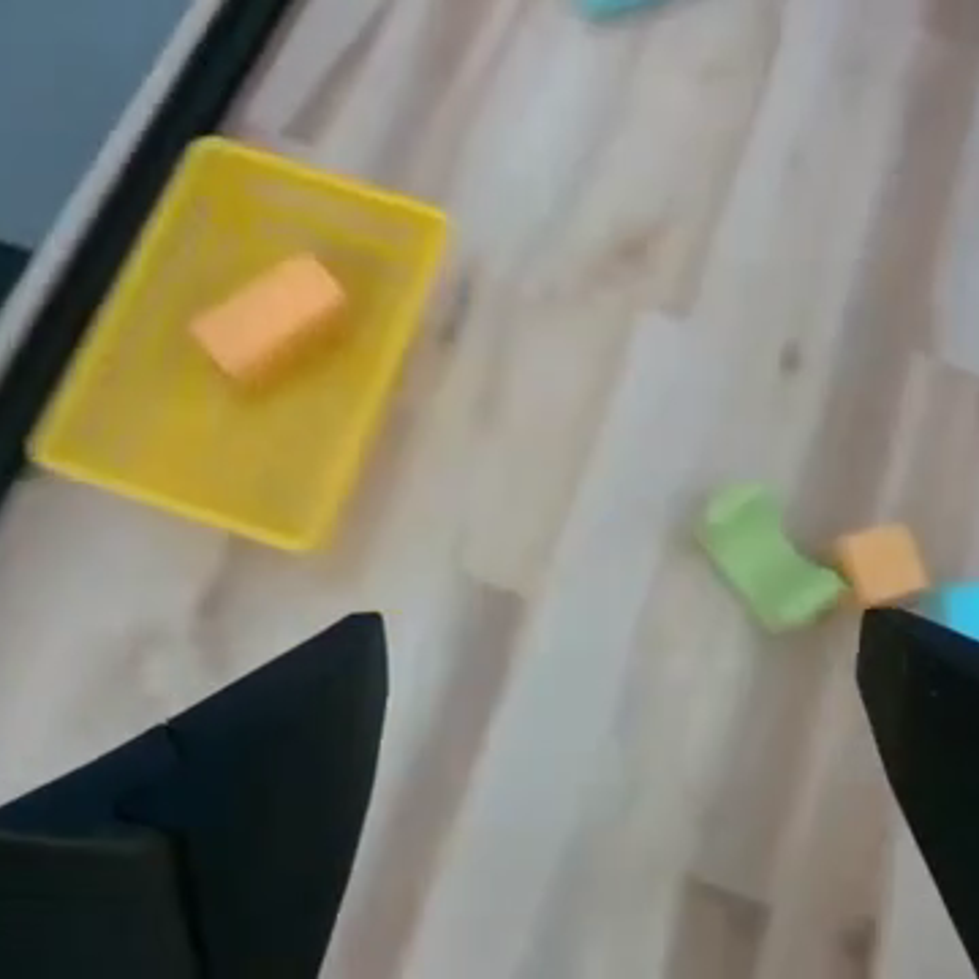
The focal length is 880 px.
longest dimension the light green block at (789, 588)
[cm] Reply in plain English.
In the real world, the longest dimension of the light green block at (789, 588) is about 6.4 cm.
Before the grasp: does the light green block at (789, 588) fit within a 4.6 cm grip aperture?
yes
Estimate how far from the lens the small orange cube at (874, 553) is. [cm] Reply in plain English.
The z-distance from the camera to the small orange cube at (874, 553) is 36.3 cm.
